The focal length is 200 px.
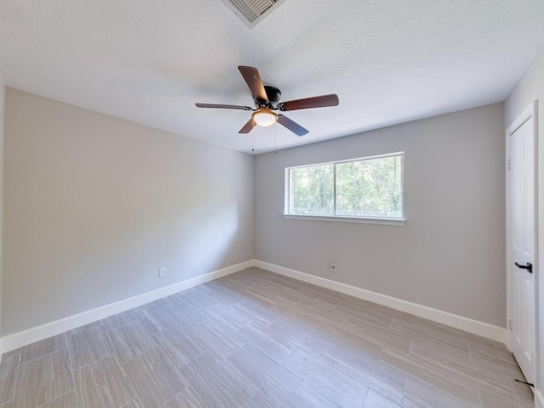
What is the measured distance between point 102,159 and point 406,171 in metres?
3.77

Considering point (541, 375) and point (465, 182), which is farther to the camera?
point (465, 182)

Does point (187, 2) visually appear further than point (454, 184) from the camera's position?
No

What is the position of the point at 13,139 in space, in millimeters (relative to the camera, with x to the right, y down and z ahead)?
(-2443, -613, 1806)

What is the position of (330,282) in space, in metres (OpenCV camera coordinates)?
(0.91, 1.25, 3.32)

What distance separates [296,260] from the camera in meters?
3.76

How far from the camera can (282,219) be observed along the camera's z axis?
3984 mm

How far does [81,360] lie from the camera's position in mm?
1716

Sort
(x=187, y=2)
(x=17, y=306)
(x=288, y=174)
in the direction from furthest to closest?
(x=288, y=174)
(x=17, y=306)
(x=187, y=2)

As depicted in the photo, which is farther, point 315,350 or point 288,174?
point 288,174

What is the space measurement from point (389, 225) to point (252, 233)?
8.47 ft

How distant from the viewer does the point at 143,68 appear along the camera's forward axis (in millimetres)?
1581

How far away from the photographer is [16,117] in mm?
1821

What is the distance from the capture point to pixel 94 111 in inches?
90.0

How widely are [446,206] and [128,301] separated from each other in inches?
160

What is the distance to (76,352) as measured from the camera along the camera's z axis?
181 cm

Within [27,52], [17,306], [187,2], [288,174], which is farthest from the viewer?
[288,174]

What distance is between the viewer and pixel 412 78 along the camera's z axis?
179 centimetres

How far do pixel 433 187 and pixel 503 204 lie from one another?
57 cm

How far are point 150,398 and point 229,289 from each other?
1.84 meters

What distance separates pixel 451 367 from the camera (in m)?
1.81

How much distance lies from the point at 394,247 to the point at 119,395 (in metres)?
3.14

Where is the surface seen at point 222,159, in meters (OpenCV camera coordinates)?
(-0.94, -0.84, 3.77)
